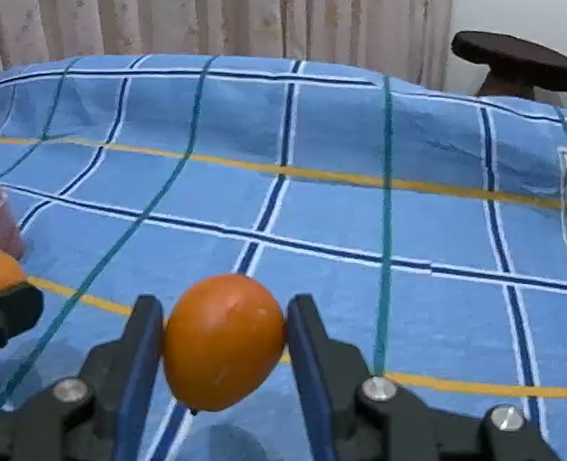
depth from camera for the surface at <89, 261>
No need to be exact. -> approx. 9 in
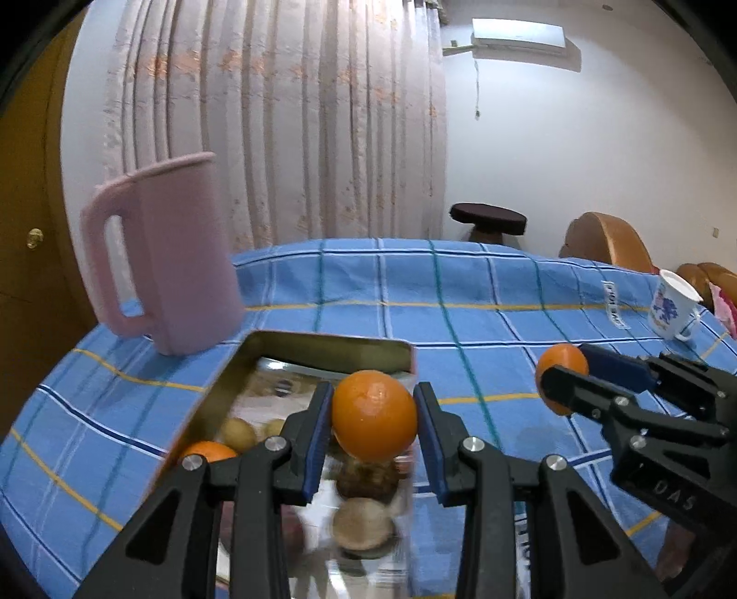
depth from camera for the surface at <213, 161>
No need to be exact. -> approx. 9 in
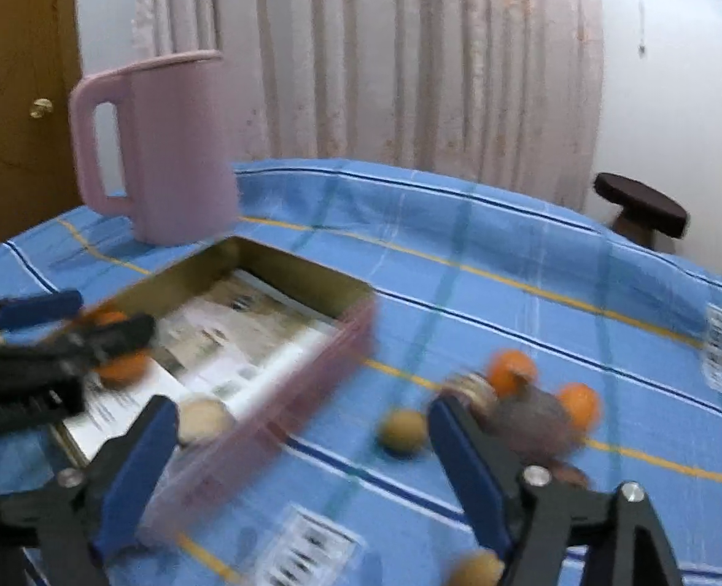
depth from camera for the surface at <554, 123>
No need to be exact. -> approx. 68 in
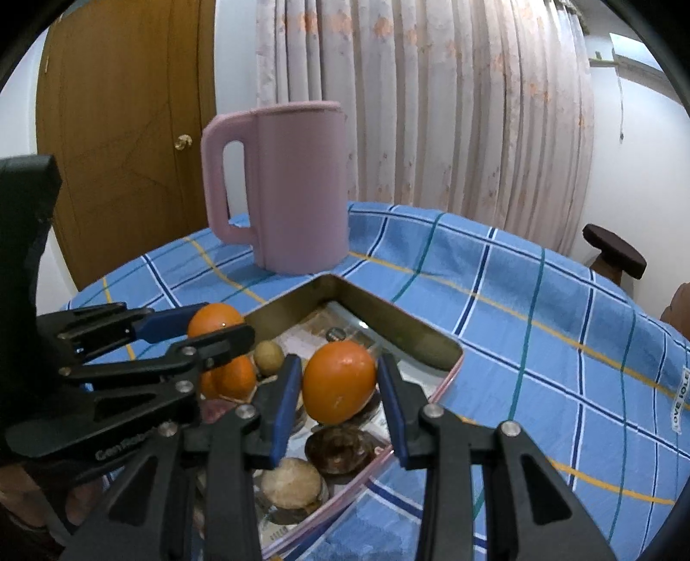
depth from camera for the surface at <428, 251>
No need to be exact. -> approx. 13 in
